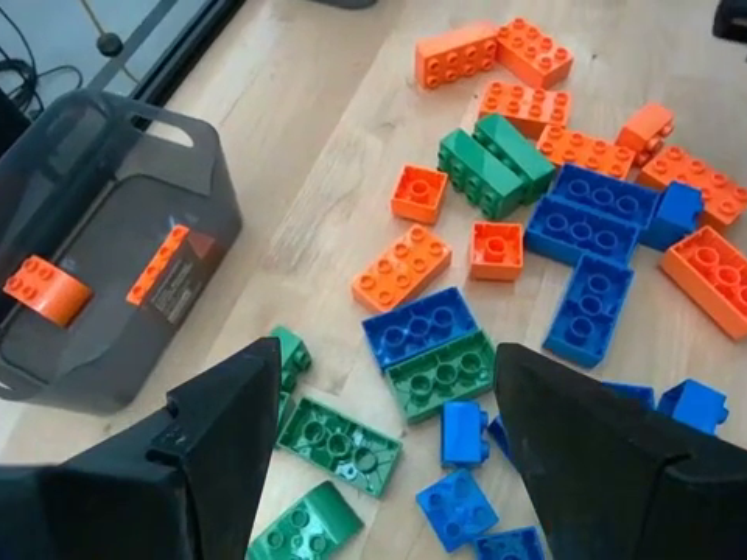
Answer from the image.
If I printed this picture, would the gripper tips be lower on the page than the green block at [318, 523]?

No

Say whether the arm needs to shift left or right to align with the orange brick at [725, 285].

Right

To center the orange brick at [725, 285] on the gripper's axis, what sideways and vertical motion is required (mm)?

218 mm to the right / 47 mm down

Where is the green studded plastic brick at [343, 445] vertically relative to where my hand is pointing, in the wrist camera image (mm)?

135 mm down

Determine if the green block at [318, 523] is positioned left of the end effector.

Yes

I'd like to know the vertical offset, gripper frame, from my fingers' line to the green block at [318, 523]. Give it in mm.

161 mm down

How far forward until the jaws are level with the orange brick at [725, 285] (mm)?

Around 186 mm

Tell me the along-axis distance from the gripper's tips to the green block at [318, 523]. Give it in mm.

Around 118 mm

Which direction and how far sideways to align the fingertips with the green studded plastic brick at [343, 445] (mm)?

12 mm to the left

